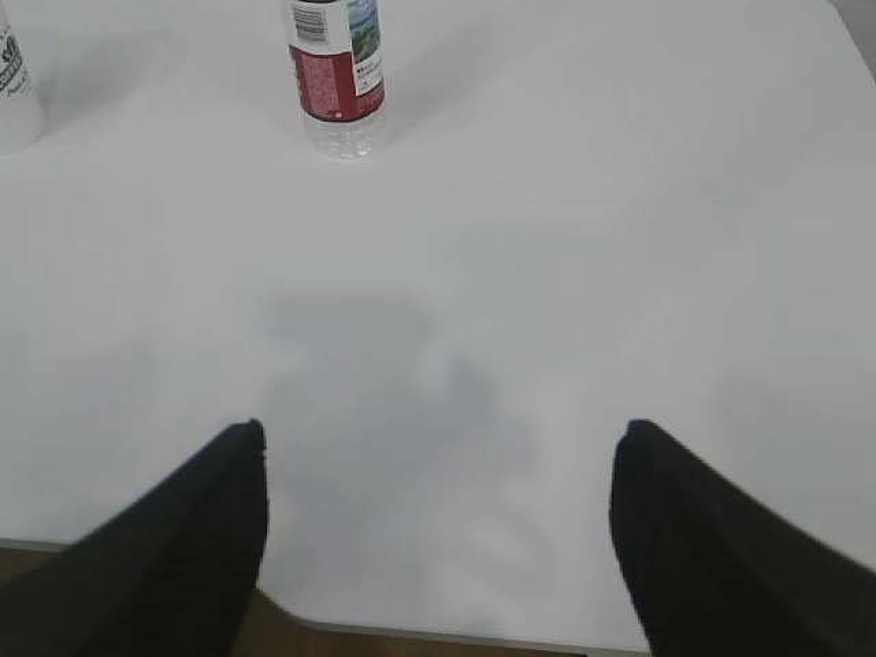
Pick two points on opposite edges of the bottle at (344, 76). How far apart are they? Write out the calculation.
Real size ≈ 5.8 cm
Endpoints: (297, 80), (382, 73)
Apparent size = √((382 - 297)² + (80 - 73)²) = 85 px
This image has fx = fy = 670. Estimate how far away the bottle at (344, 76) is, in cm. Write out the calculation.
Distance from the camera = focal length · real size / apparent size = 670 · 5.8 / 85 = 45.7 cm
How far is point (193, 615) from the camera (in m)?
0.084
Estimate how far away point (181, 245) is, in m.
0.453
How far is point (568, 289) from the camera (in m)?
0.429
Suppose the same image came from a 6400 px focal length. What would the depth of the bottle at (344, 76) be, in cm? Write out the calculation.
Distance from the camera = focal length · real size / apparent size = 6400 · 5.8 / 85 = 436.7 cm
